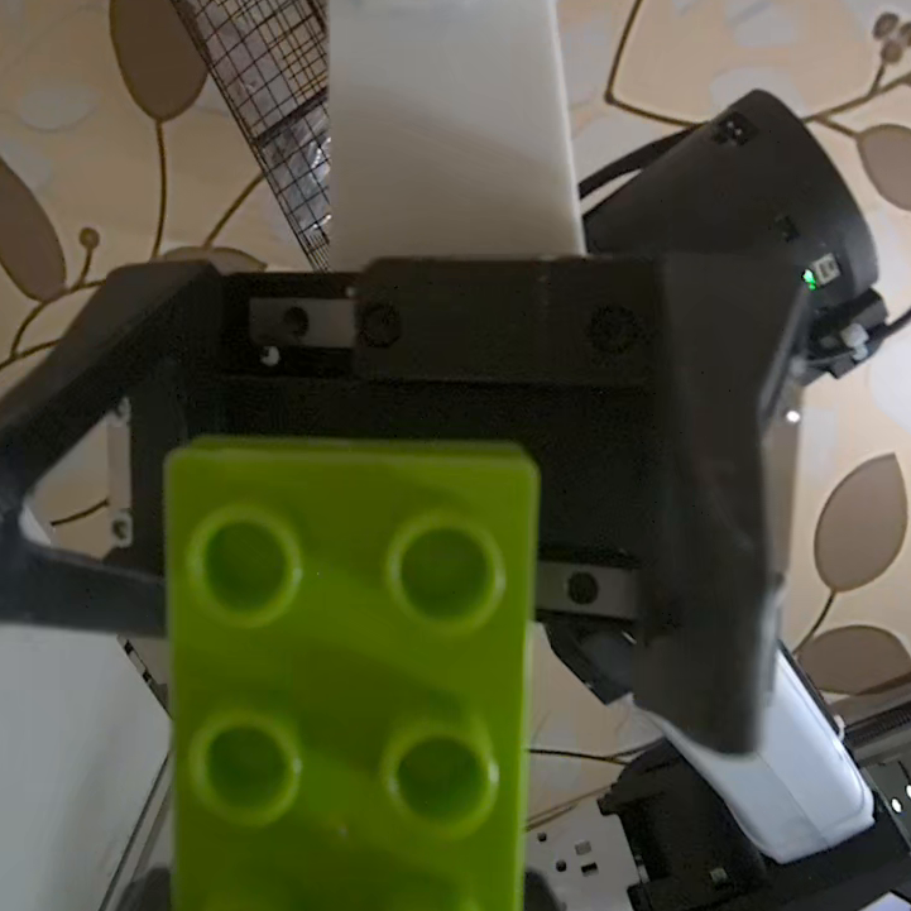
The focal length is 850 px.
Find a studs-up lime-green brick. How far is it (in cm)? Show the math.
Pixel: (353, 555)
Edges: (176, 810), (522, 819)
Size in pixels = √((522 - 176)² + (819 - 810)²) = 346 px
True size ≈ 3.0 cm
Distance from the camera = focal length · true size / size in pixels = 850 · 3.0 / 346 = 7.4 cm
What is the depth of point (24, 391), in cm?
12.5
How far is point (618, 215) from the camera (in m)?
0.243
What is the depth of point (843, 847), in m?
0.398
